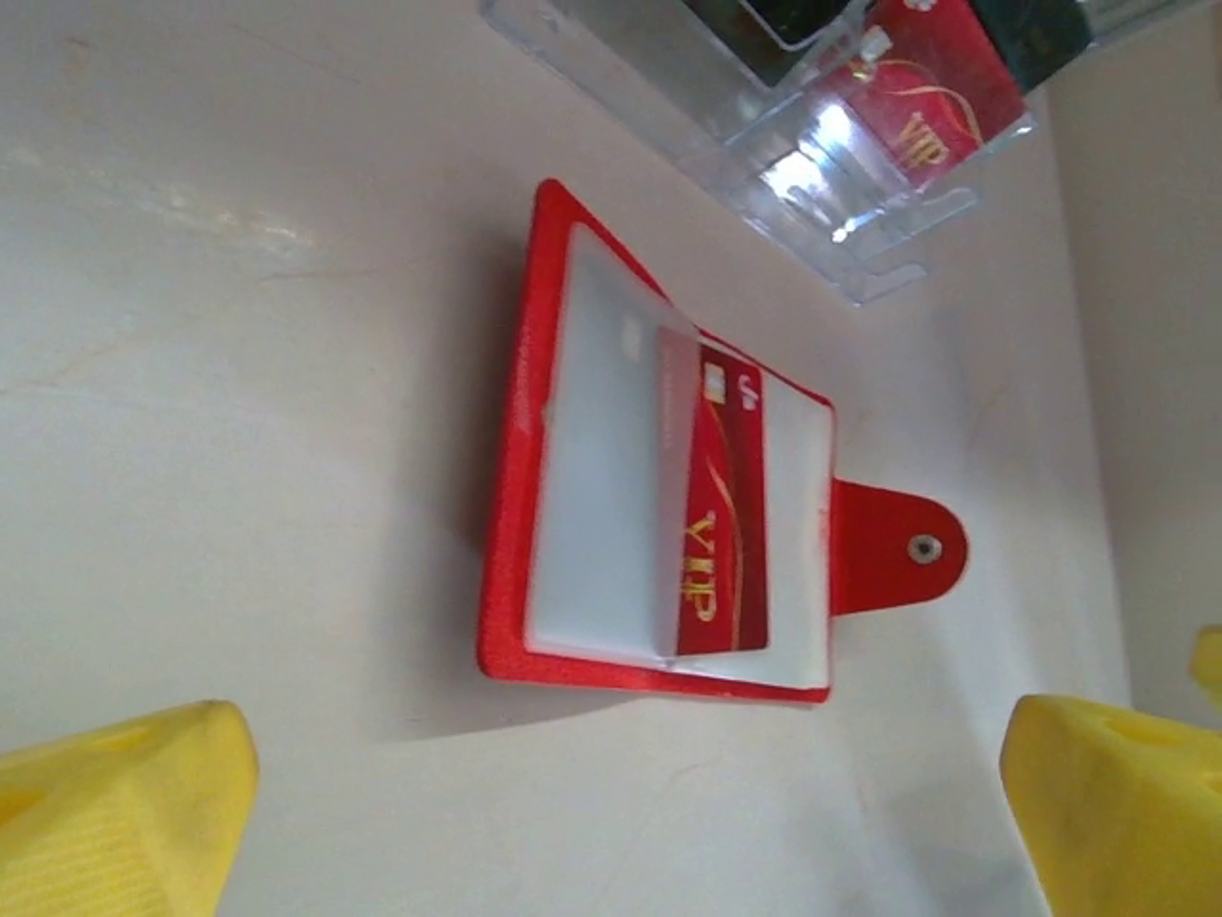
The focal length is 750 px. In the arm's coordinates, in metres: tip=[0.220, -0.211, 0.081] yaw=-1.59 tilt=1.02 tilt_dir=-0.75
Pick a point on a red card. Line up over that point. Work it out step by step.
Red card: at (722, 591)
Where the gripper would land: (358, 708)
Error right in the image ≈ 0.098 m
Error up in the image ≈ 0.024 m
Image right, in the arm's axes = (cos(yaw), sin(yaw)) = (cos(-1.59), sin(-1.59)) = (-0.019, -1.000)
Image up, in the arm's axes = (-sin(yaw), cos(yaw)) = (1.000, -0.019)
Move = error right × image right + error up × image up = 0.098 × (-0.019, -1.000) + 0.024 × (1.000, -0.019) = (0.022, -0.098) m
Target = tip + move = (0.220, -0.211) + (0.022, -0.098) = (0.242, -0.309) m
Length of the move = √(0.022² + (-0.098)²) = 0.100 m
Already lined up (within 0.02 m)? 0.100 ≥ 0.02, so no
